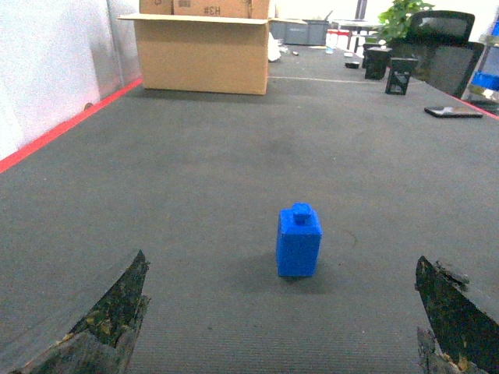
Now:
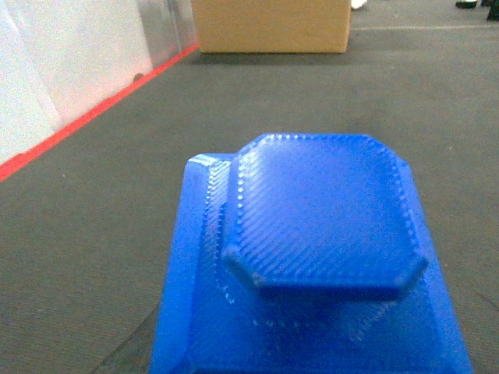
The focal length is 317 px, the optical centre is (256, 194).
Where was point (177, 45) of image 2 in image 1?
[121, 80]
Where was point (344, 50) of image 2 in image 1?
[264, 93]
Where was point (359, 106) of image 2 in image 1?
[276, 132]
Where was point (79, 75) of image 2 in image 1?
[41, 100]
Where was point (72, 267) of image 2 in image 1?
[77, 234]
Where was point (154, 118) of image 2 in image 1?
[114, 138]
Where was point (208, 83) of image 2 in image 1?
[155, 113]
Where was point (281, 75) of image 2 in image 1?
[215, 109]
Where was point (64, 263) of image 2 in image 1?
[70, 232]
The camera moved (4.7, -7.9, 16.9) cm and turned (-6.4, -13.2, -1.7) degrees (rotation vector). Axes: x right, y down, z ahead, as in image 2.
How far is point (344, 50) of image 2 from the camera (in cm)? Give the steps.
Same point in image 1: (264, 93)
Lens distortion: small
Corrected for the turn = (264, 93) rotated by (6.4, 13.2, 1.7) degrees = (345, 49)
Disparity in x = 345 - 344 = 1 px, too small to triangulate
Depth ≈ 92.0 cm
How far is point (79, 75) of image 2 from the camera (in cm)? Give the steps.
Same point in image 1: (41, 100)
Lens distortion: small
Corrected for the turn = (41, 100) rotated by (6.4, 13.2, 1.7) degrees = (132, 69)
Disparity in x = 132 - 79 = 53 px
Pixels from centre = 132 - 256 = -124 px
Depth = (focal length × move right - pixels from centre × move ahead) / disparity = (317 × 4.7 - (-124) × 16.9) / 53 = (1489.9 - (-2095.6)) / 53 = 3585.5 / 53 = 67.7 cm
